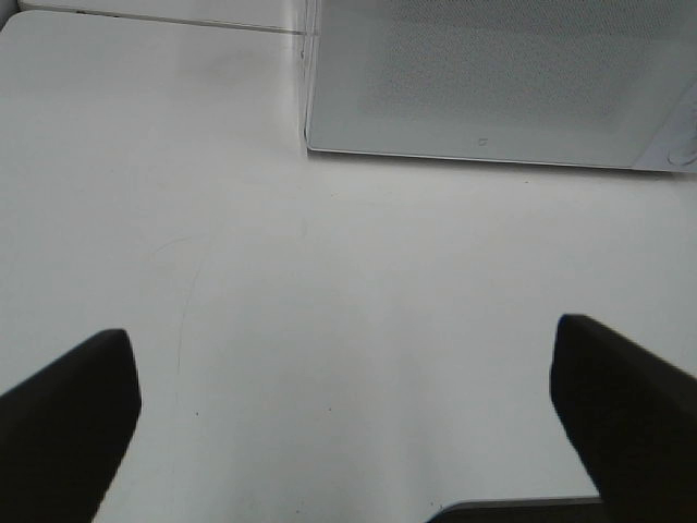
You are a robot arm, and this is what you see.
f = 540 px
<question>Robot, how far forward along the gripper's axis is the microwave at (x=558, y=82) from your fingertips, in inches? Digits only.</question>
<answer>15.4</answer>
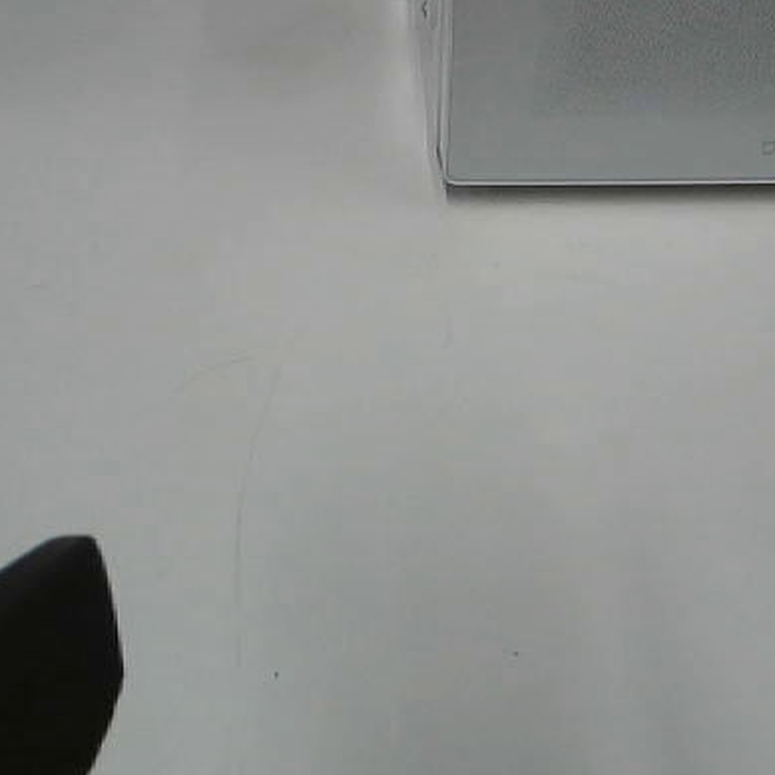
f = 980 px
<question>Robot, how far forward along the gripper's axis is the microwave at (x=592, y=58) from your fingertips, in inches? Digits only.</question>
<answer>15.8</answer>
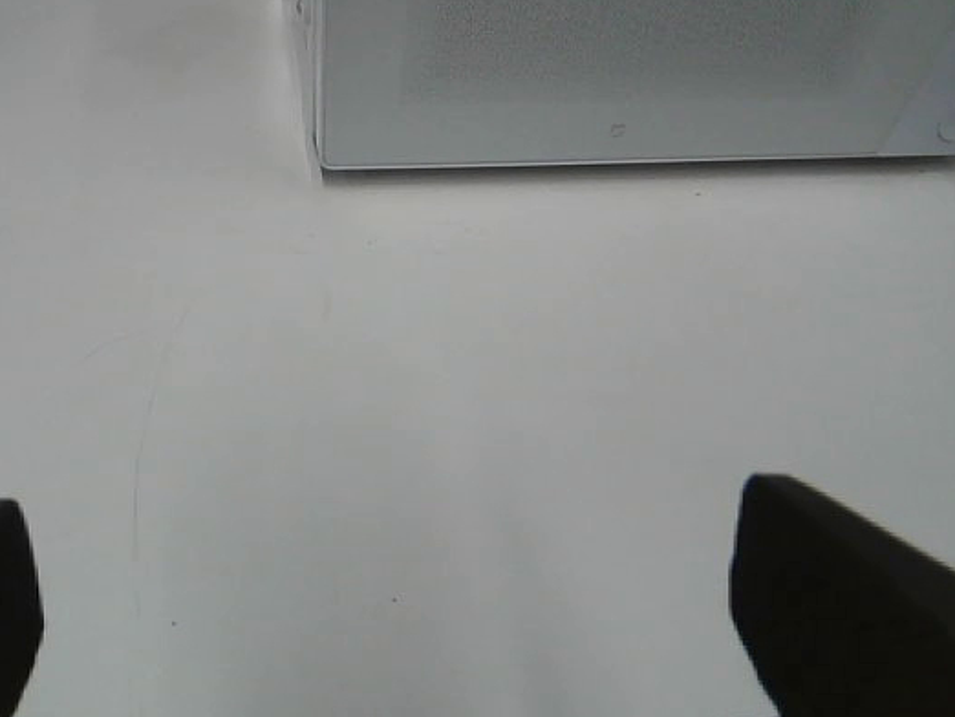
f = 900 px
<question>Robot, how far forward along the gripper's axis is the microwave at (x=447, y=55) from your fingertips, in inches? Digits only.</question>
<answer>15.3</answer>
